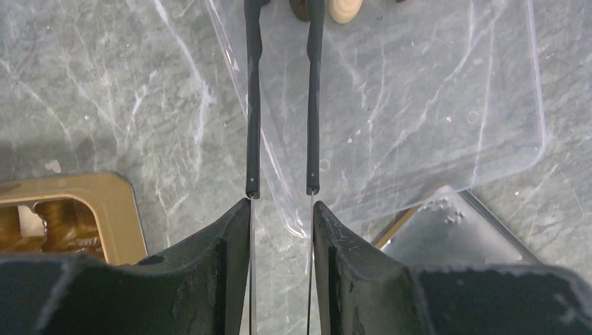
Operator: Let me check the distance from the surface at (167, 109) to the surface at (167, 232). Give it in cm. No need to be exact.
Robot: 11
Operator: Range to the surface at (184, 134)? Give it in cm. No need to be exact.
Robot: 26
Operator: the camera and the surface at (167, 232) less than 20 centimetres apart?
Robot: no
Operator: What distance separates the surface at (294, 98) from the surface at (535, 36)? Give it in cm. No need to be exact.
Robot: 22
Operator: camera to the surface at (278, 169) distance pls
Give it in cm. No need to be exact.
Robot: 27
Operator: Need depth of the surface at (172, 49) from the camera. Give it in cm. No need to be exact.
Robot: 24
